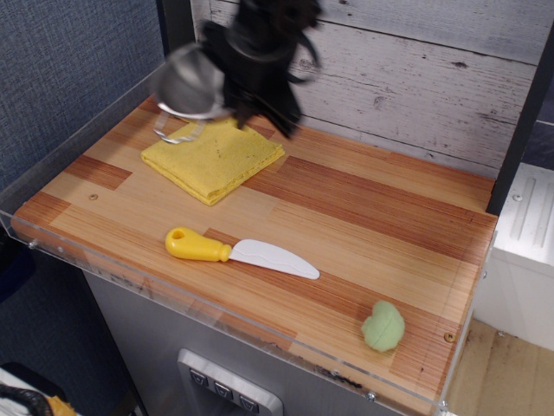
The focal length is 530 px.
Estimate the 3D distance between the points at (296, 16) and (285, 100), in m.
0.080
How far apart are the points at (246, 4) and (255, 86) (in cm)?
7.3
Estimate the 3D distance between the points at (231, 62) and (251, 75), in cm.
2.1
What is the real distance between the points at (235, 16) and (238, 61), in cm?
3.7
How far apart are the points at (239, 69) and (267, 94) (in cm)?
2.7
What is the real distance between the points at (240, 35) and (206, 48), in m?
0.074
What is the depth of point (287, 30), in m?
0.322
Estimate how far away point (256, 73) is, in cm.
36.4
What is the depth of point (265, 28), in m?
0.319
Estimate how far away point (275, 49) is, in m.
0.343
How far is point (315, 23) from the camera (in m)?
0.339
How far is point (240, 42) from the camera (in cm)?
34.1
